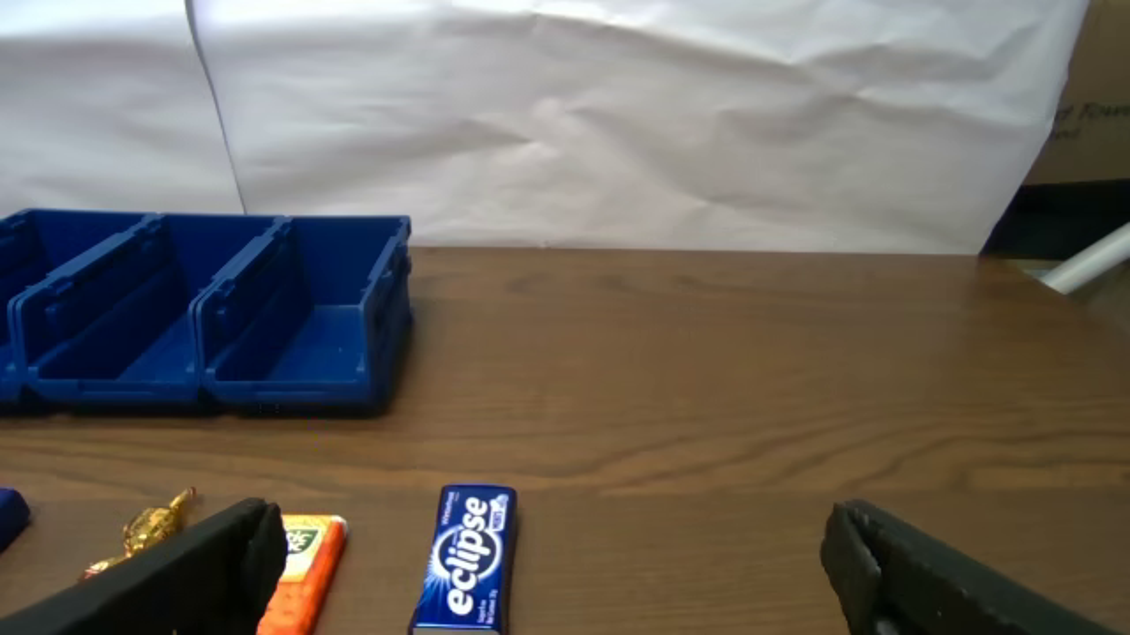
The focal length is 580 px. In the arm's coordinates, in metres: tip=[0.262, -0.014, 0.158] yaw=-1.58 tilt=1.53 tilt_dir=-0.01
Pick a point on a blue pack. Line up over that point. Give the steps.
Blue pack: pixel (465, 597)
Spot straight below the gripper: below the picture
Error right in the picture ≈ -0.039 m
Error up in the picture ≈ 0.081 m
Picture right, in the arm's axes = (cos(yaw), sin(yaw)) = (cos(-1.58), sin(-1.58)) = (-0.009, -1.000)
Picture up, in the arm's axes = (-sin(yaw), cos(yaw)) = (1.000, -0.009)
Move = error right · picture right + error up · picture up = -0.039 · (-0.009, -1.000) + 0.081 · (1.000, -0.009) = (0.081, 0.038) m
New position = tip + move = (0.262, -0.014) + (0.081, 0.038) = (0.343, 0.024) m
Length of the move = √(0.081² + 0.038²) = 0.089 m
Already lined up (within 0.02 m)? 0.089 ≥ 0.02, so no
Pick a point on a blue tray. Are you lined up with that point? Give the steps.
Blue tray: pixel (304, 314)
Spot straight below the gripper: below the picture
Error right in the picture ≈ -0.213 m
Error up in the picture ≈ 0.333 m
Picture right, in the arm's axes = (cos(yaw), sin(yaw)) = (cos(-1.58), sin(-1.58)) = (-0.009, -1.000)
Picture up, in the arm's axes = (-sin(yaw), cos(yaw)) = (1.000, -0.009)
Move = error right · picture right + error up · picture up = -0.213 · (-0.009, -1.000) + 0.333 · (1.000, -0.009) = (0.335, 0.210) m
New position = tip + move = (0.262, -0.014) + (0.335, 0.210) = (0.597, 0.196) m
Length of the move = √(0.335² + 0.210²) = 0.395 m
Lined up (within 0.02 m)? 0.395 ≥ 0.02, so no
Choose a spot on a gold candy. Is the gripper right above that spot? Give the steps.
Gold candy: pixel (159, 522)
Spot straight below the gripper: below the picture
Error right in the picture ≈ -0.198 m
Error up in the picture ≈ 0.120 m
Picture right, in the arm's axes = (cos(yaw), sin(yaw)) = (cos(-1.58), sin(-1.58)) = (-0.009, -1.000)
Picture up, in the arm's axes = (-sin(yaw), cos(yaw)) = (1.000, -0.009)
Move = error right · picture right + error up · picture up = -0.198 · (-0.009, -1.000) + 0.120 · (1.000, -0.009) = (0.122, 0.197) m
New position = tip + move = (0.262, -0.014) + (0.122, 0.197) = (0.384, 0.183) m
Length of the move = √(0.122² + 0.197²) = 0.232 m
Lined up (within 0.02 m)? 0.232 ≥ 0.02, so no
